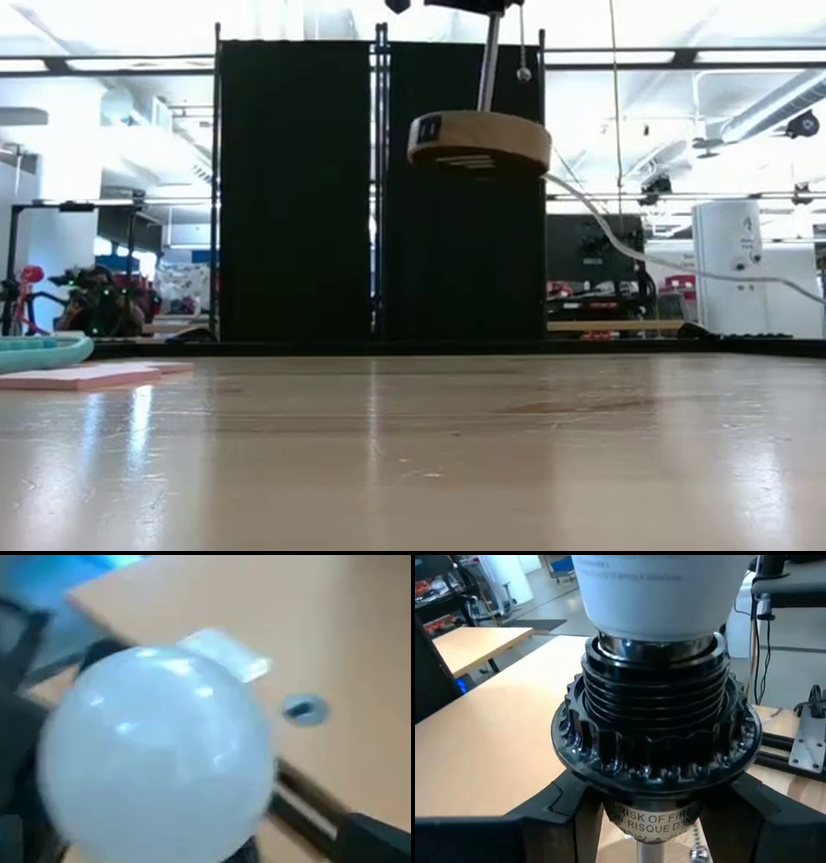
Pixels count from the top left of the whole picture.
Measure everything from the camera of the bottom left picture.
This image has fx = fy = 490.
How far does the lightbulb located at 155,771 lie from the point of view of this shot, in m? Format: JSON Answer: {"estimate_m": 0.111}
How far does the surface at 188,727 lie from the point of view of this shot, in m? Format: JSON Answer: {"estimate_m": 0.114}
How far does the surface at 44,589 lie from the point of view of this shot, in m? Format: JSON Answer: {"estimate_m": 3.171}
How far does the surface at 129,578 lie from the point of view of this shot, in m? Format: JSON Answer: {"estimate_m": 1.269}
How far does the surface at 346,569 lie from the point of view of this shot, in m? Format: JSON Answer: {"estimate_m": 1.217}
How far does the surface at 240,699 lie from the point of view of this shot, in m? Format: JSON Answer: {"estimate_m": 0.127}
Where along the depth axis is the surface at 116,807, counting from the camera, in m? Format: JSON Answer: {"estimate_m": 0.111}
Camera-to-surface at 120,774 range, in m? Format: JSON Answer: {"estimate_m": 0.111}
